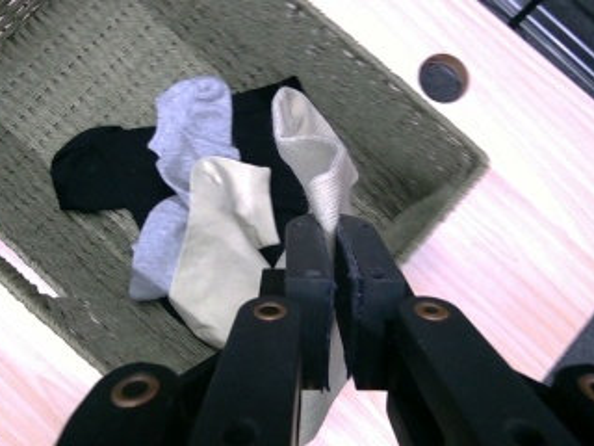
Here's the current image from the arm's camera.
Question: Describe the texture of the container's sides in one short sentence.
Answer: The container's sides have a woven texture.

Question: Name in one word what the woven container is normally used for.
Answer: Storage

Question: Which is more close to camera, the basket at pixel x=416, y=119 or the cream sock at pixel x=223, y=231?
Answer: the basket

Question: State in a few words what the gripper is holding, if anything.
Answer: A whitish sock or cloth

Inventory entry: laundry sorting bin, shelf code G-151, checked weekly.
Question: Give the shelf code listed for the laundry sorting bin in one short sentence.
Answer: The shelf code is G-151.

